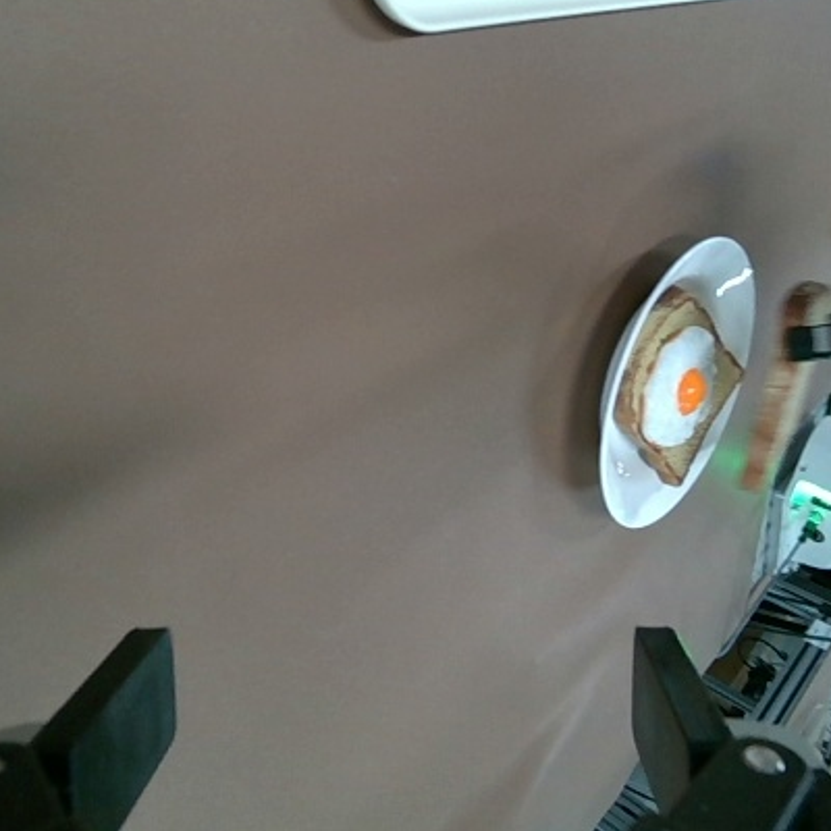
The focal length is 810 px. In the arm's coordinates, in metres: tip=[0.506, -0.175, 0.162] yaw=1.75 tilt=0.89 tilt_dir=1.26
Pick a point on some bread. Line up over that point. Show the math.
Bread: at (678, 312)
Spot straight below the gripper: (54, 391)
Gap right in the image: about 0.396 m
Gap up in the image: about -0.104 m (measured in the arm's xy plane; from this camera angle, the point appears above the landing spot)
Image right, in the arm's axes = (cos(yaw), sin(yaw)) = (cos(1.75), sin(1.75)) = (-0.178, 0.984)
Image up, in the arm's axes = (-sin(yaw), cos(yaw)) = (-0.984, -0.178)
Move = gap right * image right + gap up * image up = 0.396 * (-0.178, 0.984) + (-0.104) * (-0.984, -0.178) = (0.032, 0.408) m
New position = tip + move = (0.506, -0.175) + (0.032, 0.408) = (0.538, 0.233) m
Distance to move = sqrt(0.032^2 + 0.408^2) = 0.409 m
Lined up before moving (within 0.02 m)? 0.409 >= 0.02, so no
